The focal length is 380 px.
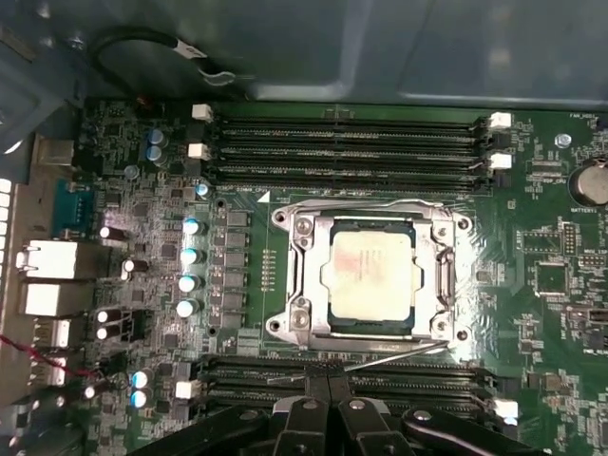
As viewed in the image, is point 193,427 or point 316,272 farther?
point 316,272

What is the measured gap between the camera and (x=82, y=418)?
191mm

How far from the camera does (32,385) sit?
7.02 inches

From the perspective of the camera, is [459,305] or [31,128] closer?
[31,128]

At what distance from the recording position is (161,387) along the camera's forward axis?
0.190 metres

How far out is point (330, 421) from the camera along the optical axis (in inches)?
4.44

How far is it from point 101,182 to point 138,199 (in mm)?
23

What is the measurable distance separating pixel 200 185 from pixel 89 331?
9.5 centimetres

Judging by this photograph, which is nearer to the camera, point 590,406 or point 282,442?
point 282,442

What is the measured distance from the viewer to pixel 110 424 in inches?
7.49

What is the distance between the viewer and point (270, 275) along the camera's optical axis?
19.4 cm

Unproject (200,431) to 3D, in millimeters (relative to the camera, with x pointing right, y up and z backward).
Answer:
(-26, -52, -97)

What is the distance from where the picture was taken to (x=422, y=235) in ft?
0.613

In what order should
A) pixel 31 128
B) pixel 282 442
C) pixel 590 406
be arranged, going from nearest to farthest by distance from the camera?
pixel 282 442 → pixel 31 128 → pixel 590 406

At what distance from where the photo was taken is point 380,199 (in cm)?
19.4

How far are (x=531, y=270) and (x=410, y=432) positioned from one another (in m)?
0.128

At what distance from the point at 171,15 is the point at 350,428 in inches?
6.05

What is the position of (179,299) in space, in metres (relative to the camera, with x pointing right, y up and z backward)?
(-0.064, -0.035, -0.194)

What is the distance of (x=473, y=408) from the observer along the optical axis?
0.590 ft

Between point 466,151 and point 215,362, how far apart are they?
6.53 inches

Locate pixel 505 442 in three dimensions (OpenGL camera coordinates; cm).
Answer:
(5.3, -5.4, -9.6)

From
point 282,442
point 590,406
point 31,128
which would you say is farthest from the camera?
point 590,406

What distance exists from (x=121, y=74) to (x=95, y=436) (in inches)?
7.08
